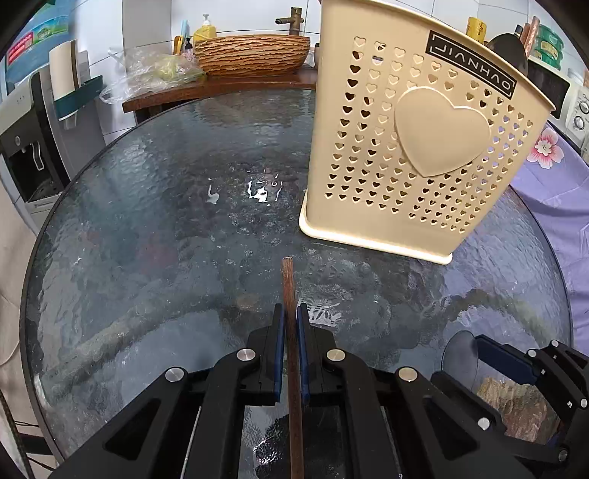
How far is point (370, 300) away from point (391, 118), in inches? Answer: Around 4.3 in.
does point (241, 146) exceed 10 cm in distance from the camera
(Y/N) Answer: Y
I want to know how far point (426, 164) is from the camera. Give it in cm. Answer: 10.7 cm or so.
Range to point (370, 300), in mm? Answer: Approximately 142 mm.
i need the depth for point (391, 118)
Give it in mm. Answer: Point (391, 118) sits about 94 mm away.
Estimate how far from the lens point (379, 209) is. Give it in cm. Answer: 14.2 cm from the camera.
